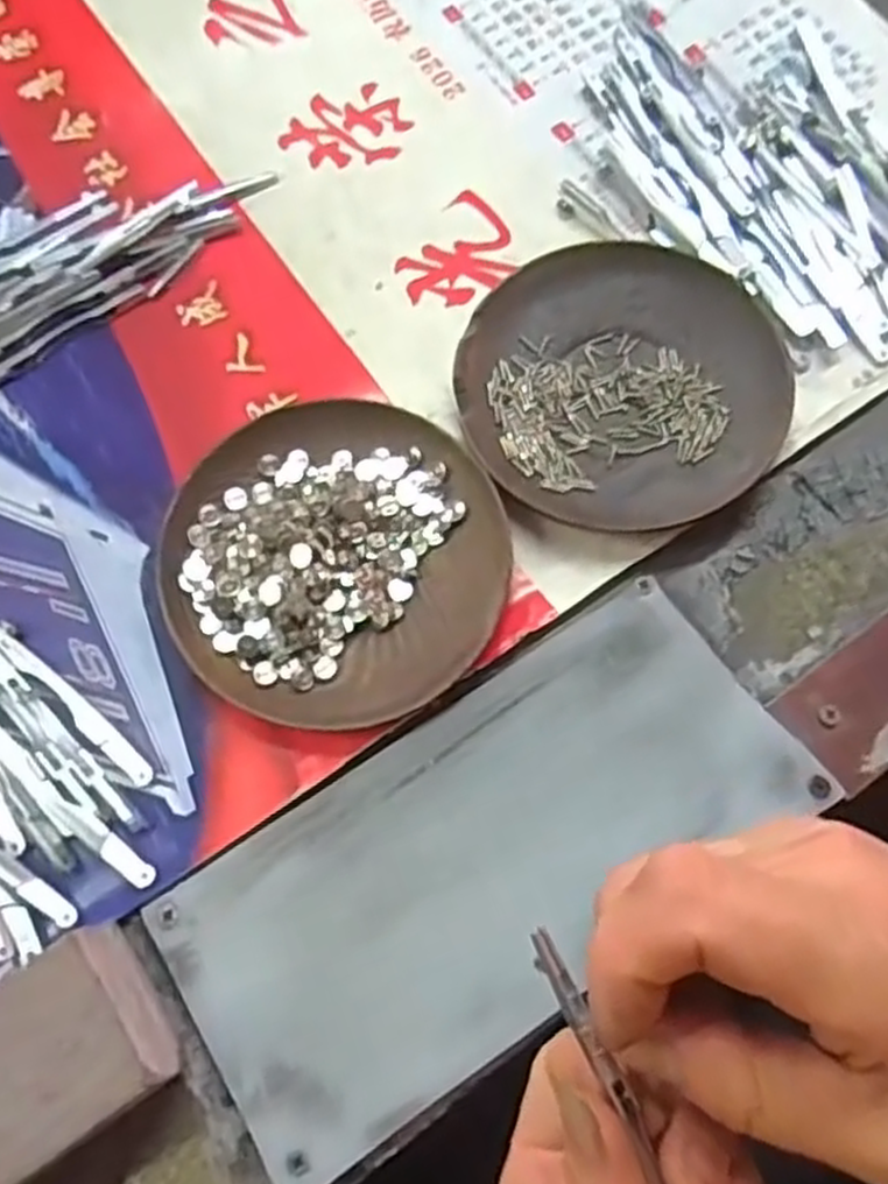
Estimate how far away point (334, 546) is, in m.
0.30
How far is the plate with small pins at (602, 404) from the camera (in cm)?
33.1
